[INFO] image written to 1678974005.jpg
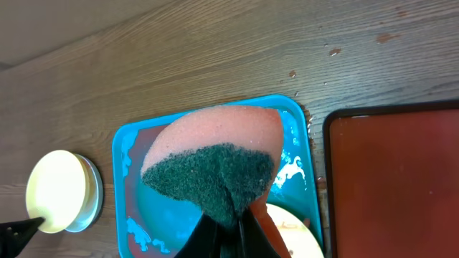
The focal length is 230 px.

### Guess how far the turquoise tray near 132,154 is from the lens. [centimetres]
50.8

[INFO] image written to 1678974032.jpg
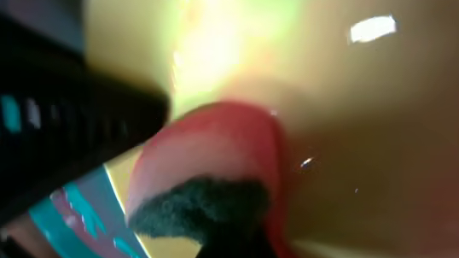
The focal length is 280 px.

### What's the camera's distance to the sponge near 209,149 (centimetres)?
8.1

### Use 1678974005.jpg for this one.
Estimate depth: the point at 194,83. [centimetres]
45.8

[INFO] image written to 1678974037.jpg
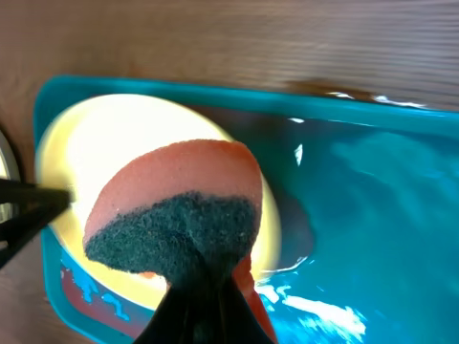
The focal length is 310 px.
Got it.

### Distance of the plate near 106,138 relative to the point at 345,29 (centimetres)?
22.1

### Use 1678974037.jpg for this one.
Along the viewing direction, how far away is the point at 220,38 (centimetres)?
24.6

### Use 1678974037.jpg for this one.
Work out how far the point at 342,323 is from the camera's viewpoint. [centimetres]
25.7

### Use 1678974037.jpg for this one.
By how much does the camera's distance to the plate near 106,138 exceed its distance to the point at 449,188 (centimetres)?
7.9

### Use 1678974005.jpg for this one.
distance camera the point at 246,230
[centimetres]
6.7

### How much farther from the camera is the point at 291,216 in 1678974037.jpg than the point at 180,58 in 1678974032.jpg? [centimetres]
16.8

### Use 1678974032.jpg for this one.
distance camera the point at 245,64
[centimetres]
7.8

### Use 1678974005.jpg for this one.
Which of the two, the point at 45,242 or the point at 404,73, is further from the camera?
point at 45,242

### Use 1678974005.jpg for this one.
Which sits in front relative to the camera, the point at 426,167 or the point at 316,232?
point at 426,167

